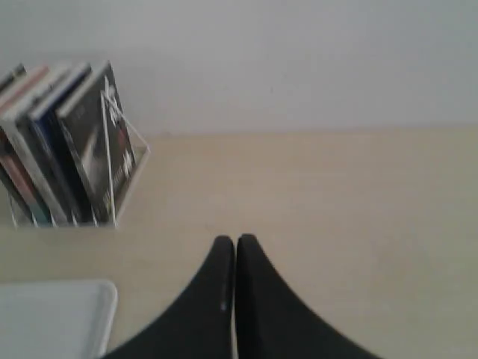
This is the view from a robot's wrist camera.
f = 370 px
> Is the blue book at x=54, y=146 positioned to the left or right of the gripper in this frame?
left
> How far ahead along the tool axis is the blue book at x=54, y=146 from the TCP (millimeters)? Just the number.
330
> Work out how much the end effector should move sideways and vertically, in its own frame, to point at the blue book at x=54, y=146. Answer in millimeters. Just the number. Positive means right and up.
-217, -64
